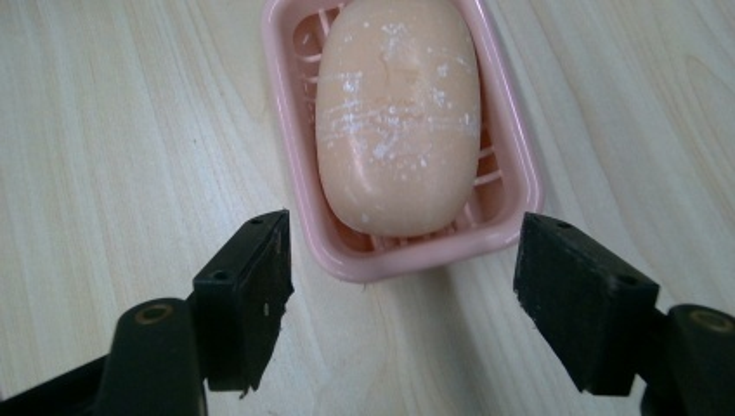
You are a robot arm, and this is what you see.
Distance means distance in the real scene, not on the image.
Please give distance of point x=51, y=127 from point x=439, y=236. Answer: 19.7 cm
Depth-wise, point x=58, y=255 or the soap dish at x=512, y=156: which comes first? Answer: The soap dish at x=512, y=156
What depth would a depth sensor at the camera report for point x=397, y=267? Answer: 12.5 cm
